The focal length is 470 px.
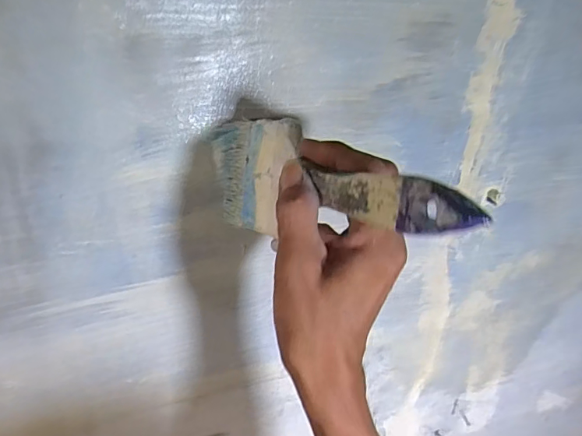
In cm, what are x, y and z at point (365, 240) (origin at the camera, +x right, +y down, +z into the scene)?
(3.8, 1.2, 23.6)

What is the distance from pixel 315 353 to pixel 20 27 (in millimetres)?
240

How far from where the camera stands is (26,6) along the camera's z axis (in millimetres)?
254

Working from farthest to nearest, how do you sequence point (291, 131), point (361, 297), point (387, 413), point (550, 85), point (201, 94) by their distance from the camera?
point (387, 413), point (550, 85), point (201, 94), point (291, 131), point (361, 297)

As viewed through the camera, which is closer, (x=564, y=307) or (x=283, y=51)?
(x=283, y=51)

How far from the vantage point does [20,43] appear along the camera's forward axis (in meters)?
0.261

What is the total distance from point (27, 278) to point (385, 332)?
14.36 inches

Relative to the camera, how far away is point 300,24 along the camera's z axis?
1.034 feet

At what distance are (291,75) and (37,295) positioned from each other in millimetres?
242

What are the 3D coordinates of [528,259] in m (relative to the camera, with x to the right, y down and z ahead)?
(0.283, 0.050, 0.554)

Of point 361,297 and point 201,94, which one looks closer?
point 361,297

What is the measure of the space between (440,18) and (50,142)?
0.965 ft

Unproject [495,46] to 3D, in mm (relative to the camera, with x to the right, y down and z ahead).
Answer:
(171, -143, 388)

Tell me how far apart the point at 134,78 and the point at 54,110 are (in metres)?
0.052

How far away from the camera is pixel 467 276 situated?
0.526 meters

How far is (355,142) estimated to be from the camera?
0.381m

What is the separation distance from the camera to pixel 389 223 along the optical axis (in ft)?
0.706

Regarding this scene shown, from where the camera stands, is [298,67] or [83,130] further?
[298,67]

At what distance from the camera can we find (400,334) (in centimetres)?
53.4

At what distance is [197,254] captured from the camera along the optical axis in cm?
37.1

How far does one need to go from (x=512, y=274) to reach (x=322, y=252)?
398mm

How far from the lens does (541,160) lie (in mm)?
477

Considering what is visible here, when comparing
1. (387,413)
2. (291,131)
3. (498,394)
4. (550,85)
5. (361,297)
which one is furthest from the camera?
(498,394)
